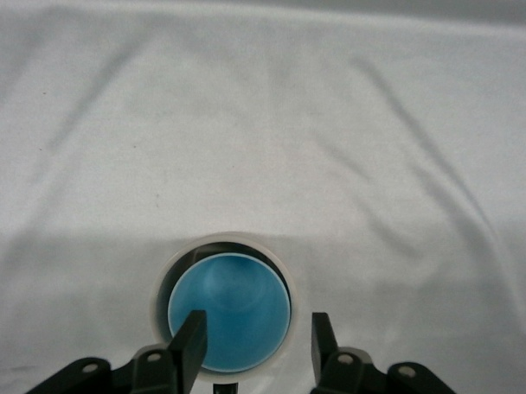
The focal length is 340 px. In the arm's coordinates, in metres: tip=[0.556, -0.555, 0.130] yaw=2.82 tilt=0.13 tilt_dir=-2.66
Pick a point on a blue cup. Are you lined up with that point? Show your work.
Blue cup: pixel (228, 314)
Where the gripper would land: (256, 296)
Error right in the picture: about -0.020 m
Error up in the picture: about -0.011 m
Picture right, in the arm's axes = (cos(yaw), sin(yaw)) = (cos(2.82), sin(2.82)) = (-0.949, 0.316)
Picture up, in the arm's axes = (-sin(yaw), cos(yaw)) = (-0.316, -0.949)
Move = error right * picture right + error up * picture up = -0.020 * (-0.949, 0.316) + (-0.011) * (-0.316, -0.949) = (0.022, 0.004) m
New position = tip + move = (0.556, -0.555) + (0.022, 0.004) = (0.578, -0.551) m
Length of the move = sqrt(0.022^2 + 0.004^2) = 0.022 m
Lined up (within 0.02 m)? 0.022 >= 0.02, so no
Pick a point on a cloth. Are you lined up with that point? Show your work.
Cloth: pixel (346, 130)
Where the gripper would land: (256, 296)
Error right in the picture: about 0.085 m
Error up in the picture: about 0.135 m
Picture right, in the arm's axes = (cos(yaw), sin(yaw)) = (cos(2.82), sin(2.82)) = (-0.949, 0.316)
Picture up, in the arm's axes = (-sin(yaw), cos(yaw)) = (-0.316, -0.949)
Move = error right * picture right + error up * picture up = 0.085 * (-0.949, 0.316) + 0.135 * (-0.316, -0.949) = (-0.123, -0.101) m
New position = tip + move = (0.556, -0.555) + (-0.123, -0.101) = (0.433, -0.656) m
Length of the move = sqrt((-0.123)^2 + (-0.101)^2) = 0.159 m
Lined up (within 0.02 m)? 0.159 >= 0.02, so no
